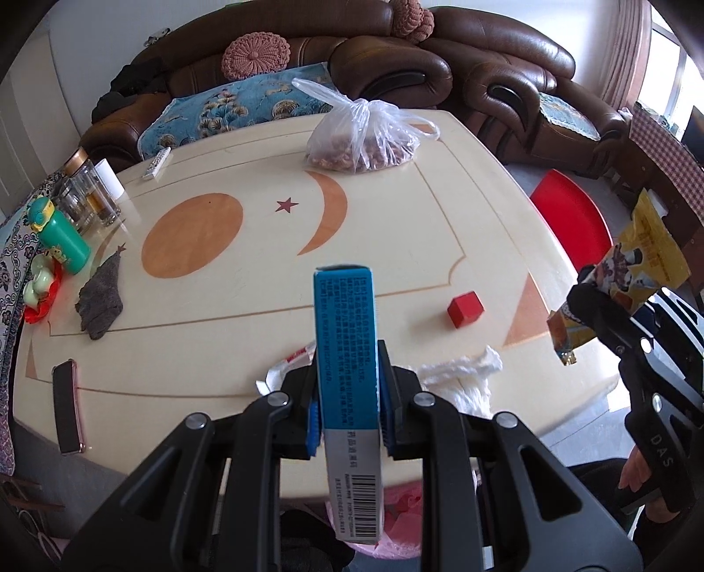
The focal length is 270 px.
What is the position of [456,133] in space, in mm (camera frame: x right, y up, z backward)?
(261, 372, -564)

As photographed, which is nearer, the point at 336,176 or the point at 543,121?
the point at 336,176

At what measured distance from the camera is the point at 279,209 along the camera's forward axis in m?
0.413

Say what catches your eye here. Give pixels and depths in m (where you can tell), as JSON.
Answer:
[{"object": "red cube", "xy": [465, 309], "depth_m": 0.281}, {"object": "flat blue cardboard box", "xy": [347, 352], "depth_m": 0.078}, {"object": "glossy cream table", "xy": [440, 211], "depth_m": 0.404}, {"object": "pink bag", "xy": [396, 524]}]

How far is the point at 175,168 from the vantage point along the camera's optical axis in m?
0.522

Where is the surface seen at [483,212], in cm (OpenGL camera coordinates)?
(22.1, 11.9, -40.6)

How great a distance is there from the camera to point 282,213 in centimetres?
40.8

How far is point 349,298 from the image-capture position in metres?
0.079

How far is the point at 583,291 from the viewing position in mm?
90

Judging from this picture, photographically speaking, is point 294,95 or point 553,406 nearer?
point 553,406

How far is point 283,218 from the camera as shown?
0.401 meters

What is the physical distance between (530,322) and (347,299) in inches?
12.85

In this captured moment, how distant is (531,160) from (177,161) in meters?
1.673

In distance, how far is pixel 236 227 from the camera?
39.5cm

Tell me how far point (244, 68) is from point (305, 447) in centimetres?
153.3

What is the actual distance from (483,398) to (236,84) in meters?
1.416

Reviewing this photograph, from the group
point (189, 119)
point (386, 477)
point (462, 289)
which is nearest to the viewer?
point (386, 477)

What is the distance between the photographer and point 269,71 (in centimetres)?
100.9
